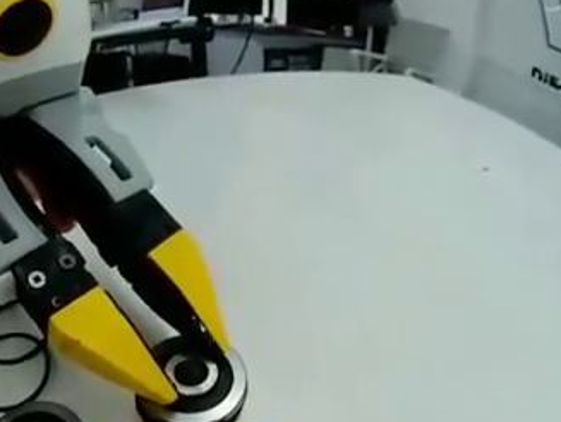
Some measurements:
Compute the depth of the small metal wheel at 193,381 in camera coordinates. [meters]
Depth: 0.117 meters.
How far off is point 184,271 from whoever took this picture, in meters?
I'd estimate 0.129 meters.
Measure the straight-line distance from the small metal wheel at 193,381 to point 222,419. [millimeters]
About 18 millimeters.
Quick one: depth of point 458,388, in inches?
The depth is 5.9 inches.
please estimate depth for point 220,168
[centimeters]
It's roughly 31.0 centimeters from the lens.
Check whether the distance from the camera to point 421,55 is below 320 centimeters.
yes
